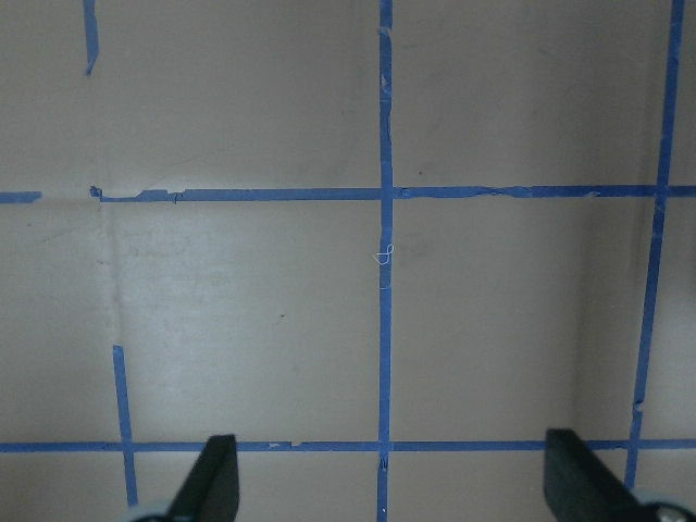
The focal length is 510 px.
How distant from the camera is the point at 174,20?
1.356 feet

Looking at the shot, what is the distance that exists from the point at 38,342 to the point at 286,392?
0.237 m

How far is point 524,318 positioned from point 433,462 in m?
0.170

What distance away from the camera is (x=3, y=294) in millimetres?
463

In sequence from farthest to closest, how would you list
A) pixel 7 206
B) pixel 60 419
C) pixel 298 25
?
pixel 60 419, pixel 7 206, pixel 298 25

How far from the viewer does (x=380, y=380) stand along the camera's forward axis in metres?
0.481

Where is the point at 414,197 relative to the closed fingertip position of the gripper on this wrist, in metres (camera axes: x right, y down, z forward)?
(0.045, -0.115, 0.284)

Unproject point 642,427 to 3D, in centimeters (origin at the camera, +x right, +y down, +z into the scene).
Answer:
(28.7, 16.2, 49.3)

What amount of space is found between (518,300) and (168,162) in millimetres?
337

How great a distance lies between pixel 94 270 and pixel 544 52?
0.435 m

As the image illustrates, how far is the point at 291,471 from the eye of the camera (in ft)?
1.647

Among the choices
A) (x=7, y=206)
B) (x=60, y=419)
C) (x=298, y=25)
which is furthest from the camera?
(x=60, y=419)

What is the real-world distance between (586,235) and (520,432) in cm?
20.0

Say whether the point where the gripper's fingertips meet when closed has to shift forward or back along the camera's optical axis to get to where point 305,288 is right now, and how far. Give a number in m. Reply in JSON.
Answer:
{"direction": "forward", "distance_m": 0.302}

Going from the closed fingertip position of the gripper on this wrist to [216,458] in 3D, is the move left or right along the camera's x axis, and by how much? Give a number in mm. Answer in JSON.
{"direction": "left", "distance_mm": 46}

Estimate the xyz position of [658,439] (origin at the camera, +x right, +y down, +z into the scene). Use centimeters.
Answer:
(30.5, 17.5, 49.6)

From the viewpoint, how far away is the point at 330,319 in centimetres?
46.9

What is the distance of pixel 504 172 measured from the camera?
1.443 ft

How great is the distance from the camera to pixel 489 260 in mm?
457

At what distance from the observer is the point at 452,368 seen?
0.479m

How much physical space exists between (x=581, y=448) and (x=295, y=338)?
1.182ft

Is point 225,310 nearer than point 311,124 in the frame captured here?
No

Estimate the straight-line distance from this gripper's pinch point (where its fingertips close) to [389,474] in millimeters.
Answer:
376

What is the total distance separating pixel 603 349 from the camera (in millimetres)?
475

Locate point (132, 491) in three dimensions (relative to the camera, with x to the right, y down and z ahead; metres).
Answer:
(-0.218, 0.229, 0.505)

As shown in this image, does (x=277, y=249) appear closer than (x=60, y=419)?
Yes

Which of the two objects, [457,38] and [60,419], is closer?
[457,38]
